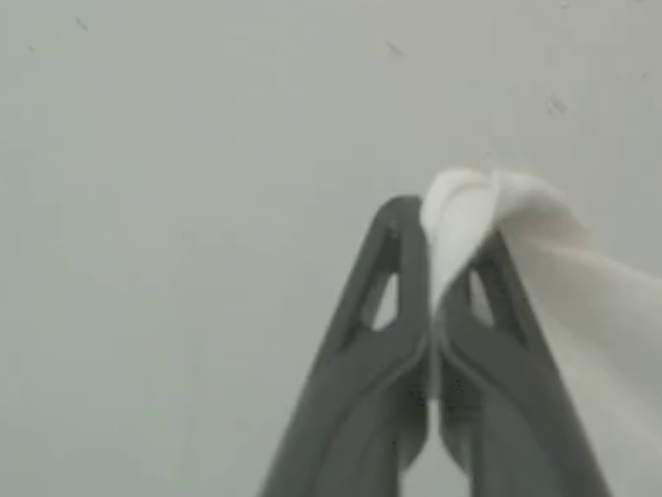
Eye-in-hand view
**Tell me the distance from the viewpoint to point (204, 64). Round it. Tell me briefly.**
In camera coordinates, point (204, 64) has a depth of 53 cm.

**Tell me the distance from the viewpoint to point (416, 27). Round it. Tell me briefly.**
In camera coordinates, point (416, 27) has a depth of 54 cm.

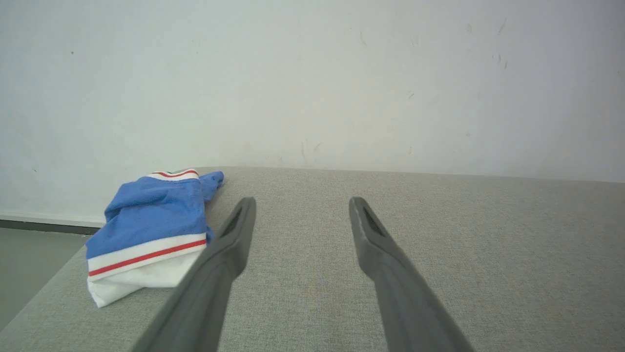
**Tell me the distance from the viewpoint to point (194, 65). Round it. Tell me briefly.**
In camera coordinates, point (194, 65) has a depth of 51 cm.

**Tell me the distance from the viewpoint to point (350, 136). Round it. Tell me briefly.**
In camera coordinates, point (350, 136) has a depth of 58 cm.

